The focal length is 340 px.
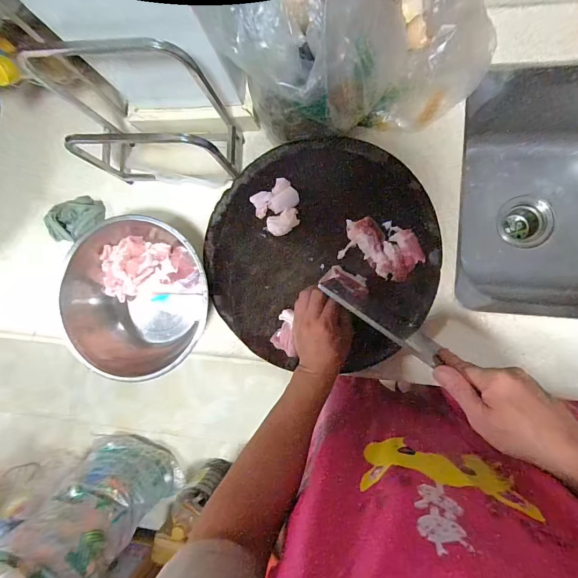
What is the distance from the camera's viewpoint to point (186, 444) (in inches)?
59.18

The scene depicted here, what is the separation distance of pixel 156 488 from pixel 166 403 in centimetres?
49.5

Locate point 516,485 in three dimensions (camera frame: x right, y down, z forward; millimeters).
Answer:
(217, 188, 325)

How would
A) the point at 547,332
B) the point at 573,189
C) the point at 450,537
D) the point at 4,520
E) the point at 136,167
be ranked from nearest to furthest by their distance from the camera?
the point at 450,537
the point at 547,332
the point at 136,167
the point at 573,189
the point at 4,520

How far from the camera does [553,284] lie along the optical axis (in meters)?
0.713

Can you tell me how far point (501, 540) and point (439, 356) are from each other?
0.679 ft

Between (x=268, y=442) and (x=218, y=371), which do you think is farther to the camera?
(x=218, y=371)

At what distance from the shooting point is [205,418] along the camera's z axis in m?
1.536

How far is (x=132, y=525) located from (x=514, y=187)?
64.78 inches

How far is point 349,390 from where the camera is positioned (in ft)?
1.958

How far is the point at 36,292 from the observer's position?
84.6cm

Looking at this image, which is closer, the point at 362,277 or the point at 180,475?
the point at 362,277

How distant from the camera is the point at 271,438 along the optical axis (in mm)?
420

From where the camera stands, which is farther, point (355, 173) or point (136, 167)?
point (136, 167)

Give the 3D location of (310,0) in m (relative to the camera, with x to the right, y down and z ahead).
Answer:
(0.025, -0.335, 0.395)

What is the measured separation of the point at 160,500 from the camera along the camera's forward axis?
1388 millimetres

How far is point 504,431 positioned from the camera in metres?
0.320

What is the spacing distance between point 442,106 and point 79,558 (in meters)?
1.515

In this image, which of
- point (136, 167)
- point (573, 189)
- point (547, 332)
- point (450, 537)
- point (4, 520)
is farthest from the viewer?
point (4, 520)

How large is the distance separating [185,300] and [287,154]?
0.298 meters

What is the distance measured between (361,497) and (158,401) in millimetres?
1784

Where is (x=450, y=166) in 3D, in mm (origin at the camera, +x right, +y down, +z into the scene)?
(256, -195, 541)

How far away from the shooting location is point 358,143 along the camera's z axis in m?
0.527
